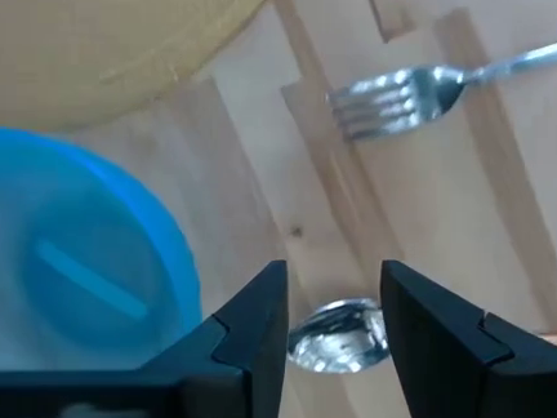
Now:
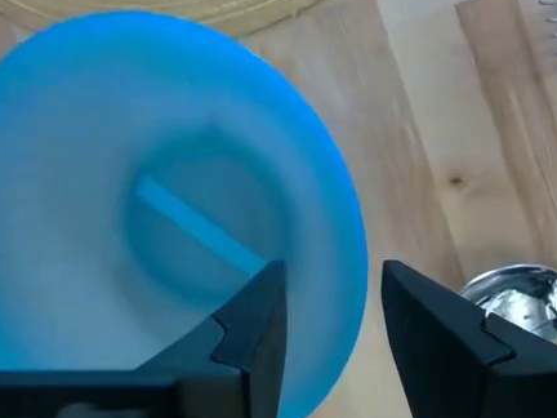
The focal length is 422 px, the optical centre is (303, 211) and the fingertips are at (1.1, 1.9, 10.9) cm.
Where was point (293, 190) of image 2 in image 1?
[162, 247]
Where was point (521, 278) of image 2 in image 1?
[346, 311]
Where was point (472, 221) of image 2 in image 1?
[312, 264]
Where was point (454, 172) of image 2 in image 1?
[294, 224]
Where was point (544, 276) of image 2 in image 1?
[365, 309]
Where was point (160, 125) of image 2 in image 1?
[43, 198]
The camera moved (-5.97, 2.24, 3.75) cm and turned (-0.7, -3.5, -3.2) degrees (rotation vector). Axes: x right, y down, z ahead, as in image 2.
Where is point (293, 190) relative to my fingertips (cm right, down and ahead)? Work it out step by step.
In image 1: (162, 247)
Lens distortion: small
With the camera's turn undone = (162, 247) rotated by (0.7, 3.5, 3.2) degrees = (189, 234)
Disparity in x = 189 - 293 = -104 px
Pixels from centre = 189 - 303 = -114 px
Depth = (focal length · move right - pixels from centre · move ahead) / disparity = (422 · (-5.97) - (-114) · 3.75) / (-104) = (-2519.34 - (-427.5)) / (-104) = -2091.84 / (-104) = 20.1 cm
Right of the camera = (x - centre x) · depth / focal length = (293 - 303) · 20.1 / 422 = -0.5 cm
Down from the camera = (y - centre y) · depth / focal length = (190 - 211) · 20.1 / 422 = -1.0 cm
From the fingertips = (right, down, depth) - fingertips = (-0.5, -1.0, 20.1) - (1.1, 1.9, 10.9) = (-1.6, -2.9, 9.2) cm
Between the fingers? no
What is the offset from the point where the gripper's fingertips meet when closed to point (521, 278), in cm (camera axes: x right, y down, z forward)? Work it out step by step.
In image 1: (346, 311)
Lens distortion: small
With the camera's turn undone = (346, 311) rotated by (0.7, 3.5, 3.2) degrees = (367, 309)
Disparity in x = 367 - 521 = -154 px
Pixels from centre = 367 - 303 = 64 px
Depth = (focal length · move right - pixels from centre · move ahead) / disparity = (422 · (-5.97) - 64 · 3.75) / (-154) = (-2519.34 - 240) / (-154) = -2759.34 / (-154) = 17.9 cm
Right of the camera = (x - centre x) · depth / focal length = (521 - 303) · 17.9 / 422 = 9.2 cm
Down from the camera = (y - centre y) · depth / focal length = (278 - 211) · 17.9 / 422 = 2.8 cm
From the fingertips = (right, down, depth) - fingertips = (9.2, 2.8, 17.9) - (1.1, 1.9, 10.9) = (8.1, 0.9, 7.0) cm
Between the fingers? no
